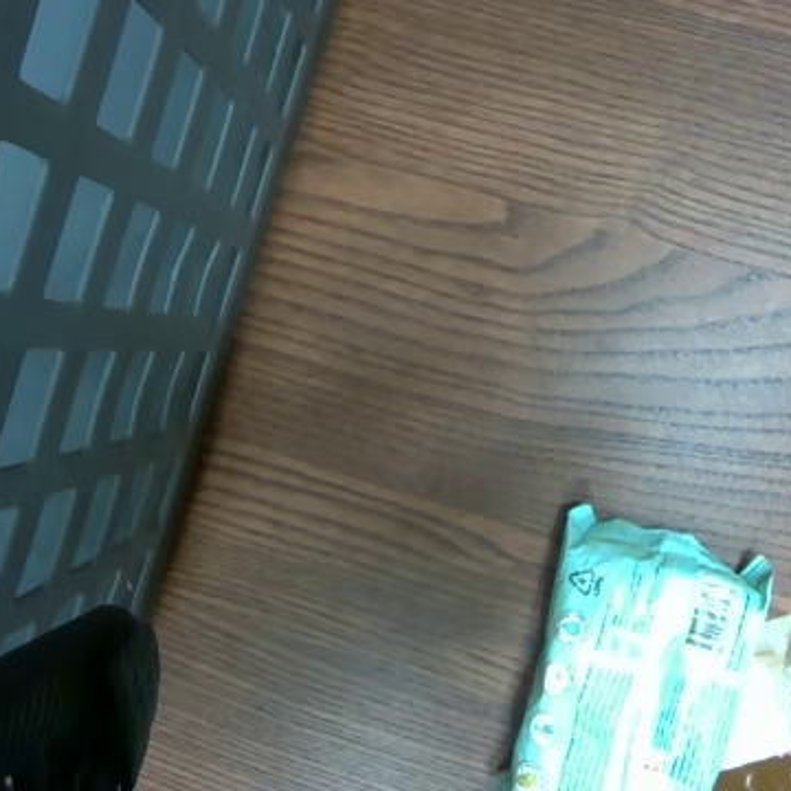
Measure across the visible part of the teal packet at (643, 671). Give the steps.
Real size: about 7.2 cm
Edge pixels: (546, 647), (740, 696)
Size in pixels = sqrt((740 - 546)^2 + (696 - 647)^2) = 200 px
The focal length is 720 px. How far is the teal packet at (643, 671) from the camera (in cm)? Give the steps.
Distance = focal length * real size / size in pixels = 720 * 7.2 / 200 = 25.9 cm
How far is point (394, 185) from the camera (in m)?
0.284
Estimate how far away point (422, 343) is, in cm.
28.4
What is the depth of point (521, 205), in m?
0.281
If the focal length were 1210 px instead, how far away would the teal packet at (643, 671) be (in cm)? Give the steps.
Distance = focal length * real size / size in pixels = 1210 * 7.2 / 200 = 43.6 cm
